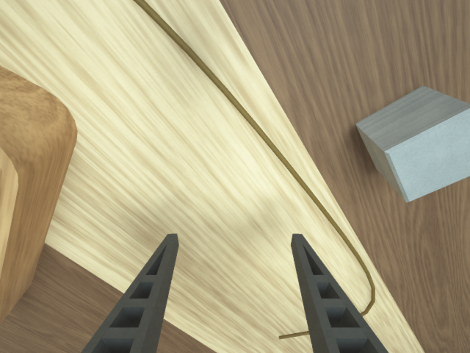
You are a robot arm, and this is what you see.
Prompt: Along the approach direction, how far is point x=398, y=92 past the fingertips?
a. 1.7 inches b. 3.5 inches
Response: a

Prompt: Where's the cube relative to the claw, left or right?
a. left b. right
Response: b

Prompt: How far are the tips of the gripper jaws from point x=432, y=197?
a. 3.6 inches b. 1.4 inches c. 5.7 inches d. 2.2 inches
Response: c

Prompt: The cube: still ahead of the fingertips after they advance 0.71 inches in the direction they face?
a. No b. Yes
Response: a

